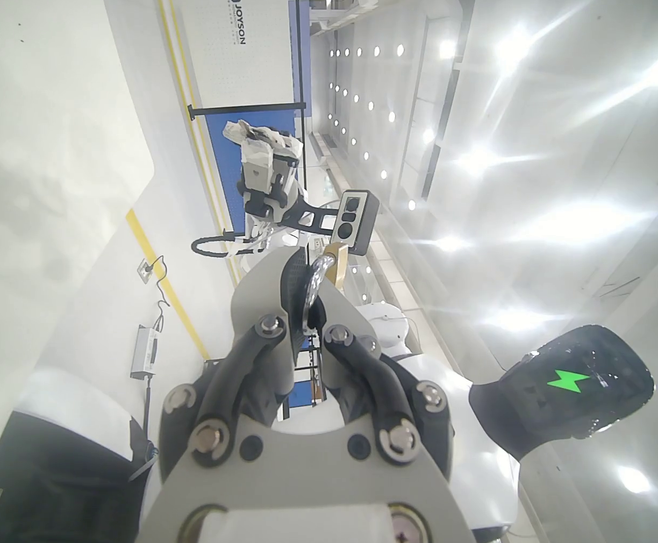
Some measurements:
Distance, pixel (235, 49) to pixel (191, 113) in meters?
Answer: They're about 0.75 m apart.
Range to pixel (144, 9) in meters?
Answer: 1.66 m, roughly.
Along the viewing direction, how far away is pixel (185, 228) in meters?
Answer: 2.22 m or so.
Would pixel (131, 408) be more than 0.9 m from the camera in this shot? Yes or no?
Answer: yes
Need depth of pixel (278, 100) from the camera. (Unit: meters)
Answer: Depth: 2.58 m.
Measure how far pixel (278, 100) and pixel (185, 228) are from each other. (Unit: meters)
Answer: Roughly 1.62 m in a straight line.
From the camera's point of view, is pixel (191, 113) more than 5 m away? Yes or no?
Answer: no
